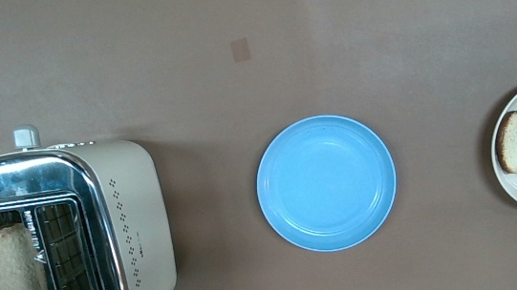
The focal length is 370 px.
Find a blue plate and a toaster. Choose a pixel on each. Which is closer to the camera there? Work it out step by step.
Blue plate: at (327, 176), depth ≈ 54.5 cm
Toaster: at (87, 197), depth ≈ 37.1 cm
Compare the depths: 37.1 < 54.5
Answer: toaster
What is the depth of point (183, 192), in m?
0.556
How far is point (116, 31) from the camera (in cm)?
51.6
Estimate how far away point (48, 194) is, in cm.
36.7
